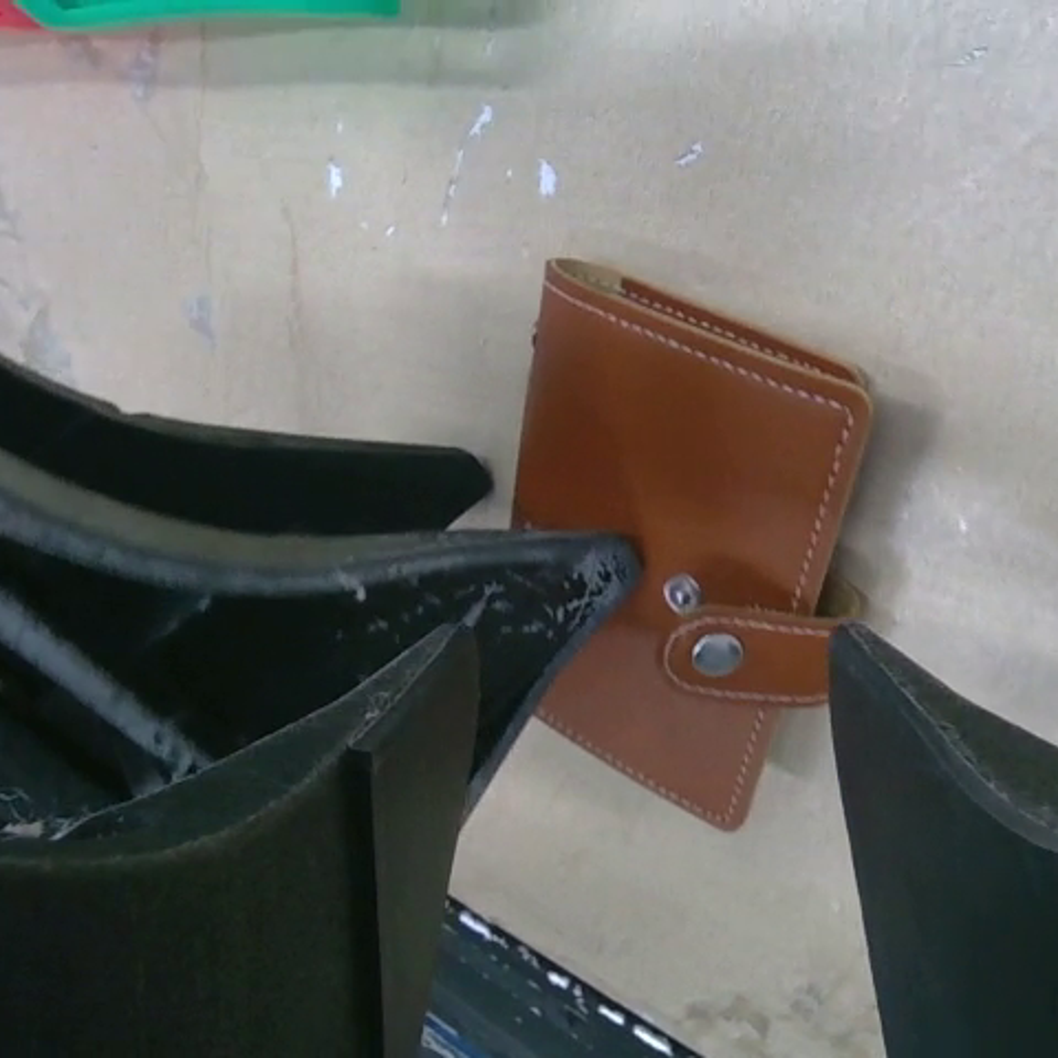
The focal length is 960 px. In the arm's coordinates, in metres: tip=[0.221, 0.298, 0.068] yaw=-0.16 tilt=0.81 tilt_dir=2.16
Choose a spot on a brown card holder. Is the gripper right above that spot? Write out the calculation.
Brown card holder: pixel (699, 424)
Going straight down, the gripper lands at: (782, 564)
Offset right in the picture: about -0.017 m
Offset up in the picture: about 0.026 m
Picture right, in the arm's axes = (cos(yaw), sin(yaw)) = (cos(-0.16), sin(-0.16)) = (0.987, -0.159)
Picture up, in the arm's axes = (-sin(yaw), cos(yaw)) = (0.159, 0.987)
Move = offset right * picture right + offset up * picture up = -0.017 * (0.987, -0.159) + 0.026 * (0.159, 0.987) = (-0.013, 0.028) m
Target = tip + move = (0.221, 0.298) + (-0.013, 0.028) = (0.208, 0.326) m
Length of the move = sqrt((-0.013)^2 + 0.028^2) = 0.031 m
Lined up (within 0.02 m)? 0.031 >= 0.02, so no
